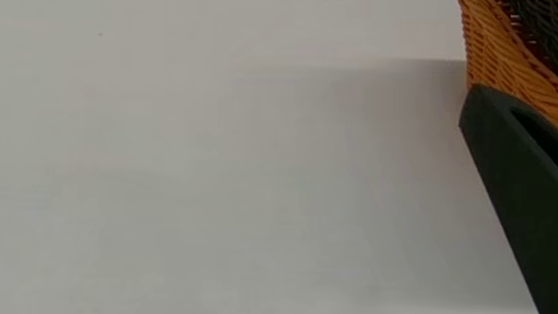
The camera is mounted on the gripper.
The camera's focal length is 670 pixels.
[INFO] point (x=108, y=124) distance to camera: 17 inches.
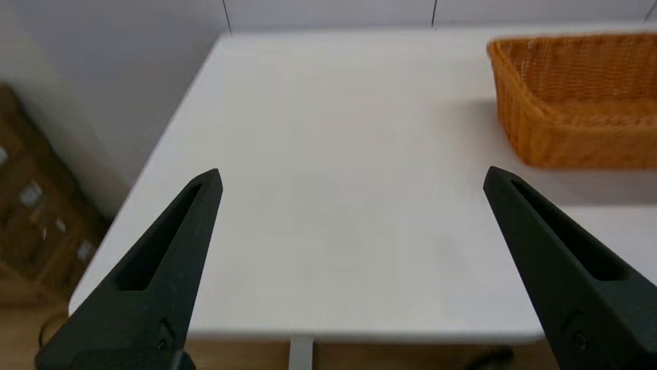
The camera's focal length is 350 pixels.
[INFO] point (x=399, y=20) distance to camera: 27 inches.
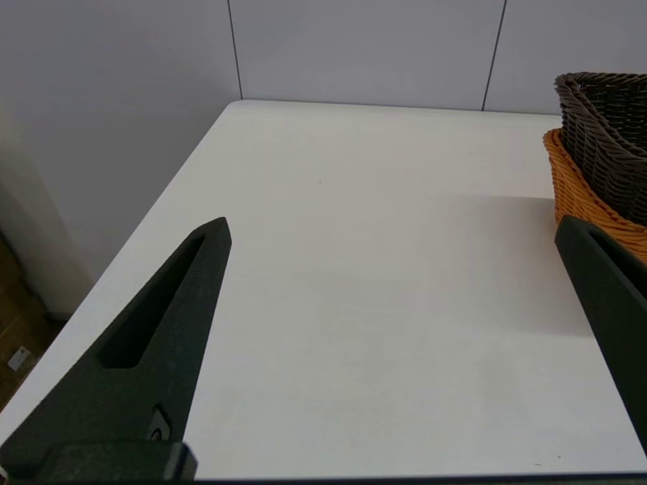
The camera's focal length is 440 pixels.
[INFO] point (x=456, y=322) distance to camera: 14 inches.
